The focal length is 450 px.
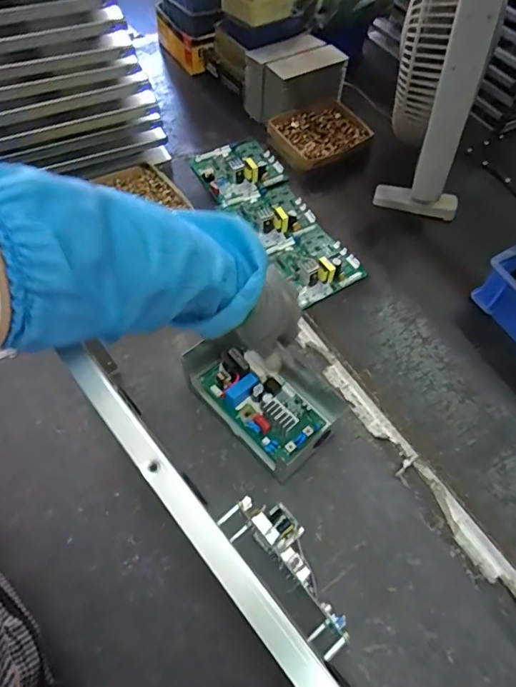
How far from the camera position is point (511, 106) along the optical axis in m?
0.983

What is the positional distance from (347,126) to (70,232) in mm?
832

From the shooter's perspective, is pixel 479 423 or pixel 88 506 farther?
pixel 479 423

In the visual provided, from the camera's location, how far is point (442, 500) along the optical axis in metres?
0.561

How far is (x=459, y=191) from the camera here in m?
0.872

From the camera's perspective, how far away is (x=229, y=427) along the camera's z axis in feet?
1.905

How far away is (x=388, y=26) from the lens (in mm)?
1264

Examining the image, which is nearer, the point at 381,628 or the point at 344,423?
the point at 381,628

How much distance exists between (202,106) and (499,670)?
1097 millimetres

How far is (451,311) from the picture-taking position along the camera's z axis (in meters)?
0.737

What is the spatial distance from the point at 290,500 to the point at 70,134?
0.677 metres

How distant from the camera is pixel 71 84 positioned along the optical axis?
2.344 feet

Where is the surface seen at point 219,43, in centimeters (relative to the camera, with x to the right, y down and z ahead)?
(-8.3, -64.9, 97.9)

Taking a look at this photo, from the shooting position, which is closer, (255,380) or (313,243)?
(255,380)

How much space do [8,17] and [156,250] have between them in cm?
55.3

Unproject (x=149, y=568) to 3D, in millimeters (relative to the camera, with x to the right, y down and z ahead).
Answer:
(-119, 248, 500)

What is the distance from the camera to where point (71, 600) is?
0.480 meters

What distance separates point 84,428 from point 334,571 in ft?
1.143

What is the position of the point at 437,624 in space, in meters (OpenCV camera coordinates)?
(0.194, 0.305, 0.492)

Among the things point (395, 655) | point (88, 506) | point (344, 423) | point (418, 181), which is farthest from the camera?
point (418, 181)

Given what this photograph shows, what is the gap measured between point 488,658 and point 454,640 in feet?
0.124

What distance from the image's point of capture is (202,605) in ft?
1.601

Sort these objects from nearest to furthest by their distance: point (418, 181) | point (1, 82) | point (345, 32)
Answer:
point (1, 82), point (418, 181), point (345, 32)
